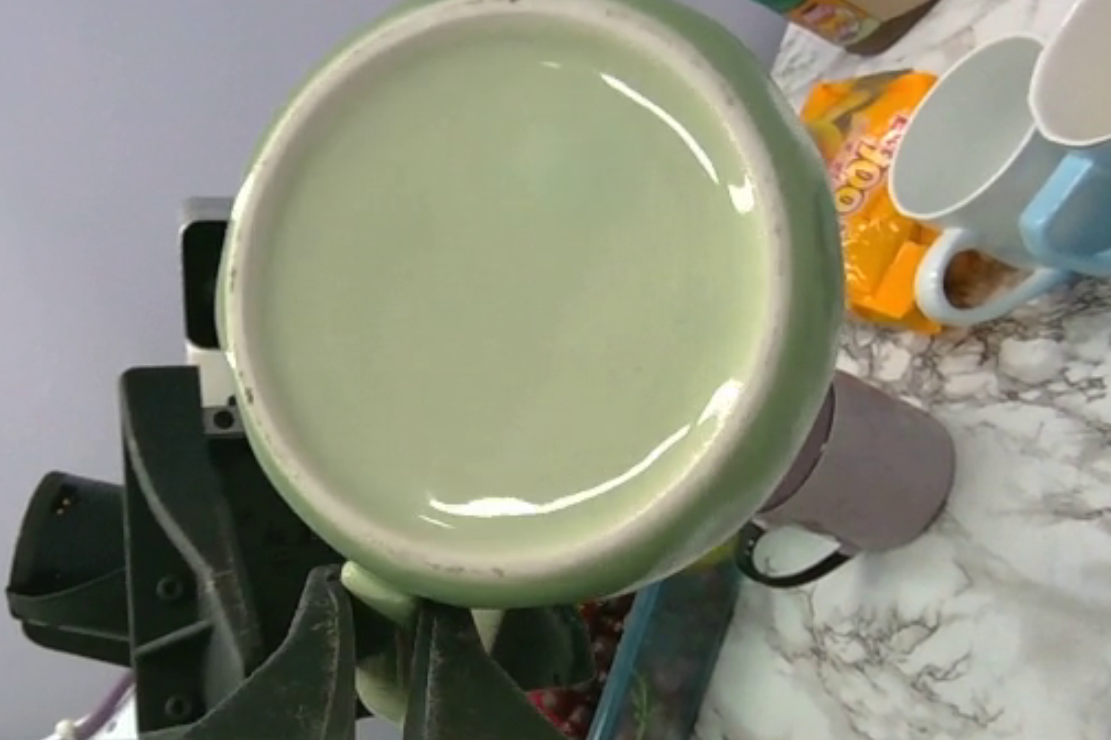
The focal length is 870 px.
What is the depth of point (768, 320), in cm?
8.8
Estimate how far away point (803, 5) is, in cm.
60.0
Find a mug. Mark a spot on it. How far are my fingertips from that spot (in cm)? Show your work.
Where the fingertips would meet: pixel (400, 595), depth ≈ 14.9 cm
Mug: pixel (1079, 221), depth ≈ 32.5 cm
Ahead = object depth - fingertip depth = 32.5 - 14.9 = 17.6 cm
Right of the fingertips ≈ 25.1 cm
Down from the fingertips ≈ -11.8 cm
Distance = √(ahead² + right² + down²) = √(17.6² + 25.1² + (-11.8)²) = 32.8 cm
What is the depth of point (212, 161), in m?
0.721
